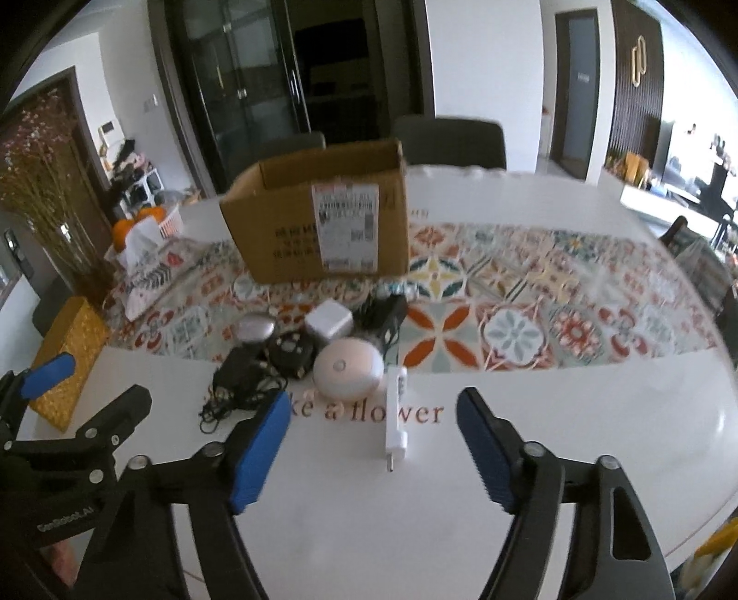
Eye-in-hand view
* **farther object (the point at (446, 261) | the point at (141, 399)):** The point at (446, 261).
* **estimated depth of the point at (249, 93):** 1187 millimetres.
* **more distant of the point at (411, 248) / the point at (326, 484):** The point at (411, 248).
* **d(the point at (446, 261), the point at (249, 93)):** 1703 millimetres.
* **real distance the point at (326, 484) to the point at (520, 400):** 209 millimetres.
* **shallower of the point at (281, 105) and the point at (520, 400):** The point at (520, 400).
* **dist the point at (141, 399) to the point at (281, 105):** 1782 millimetres.
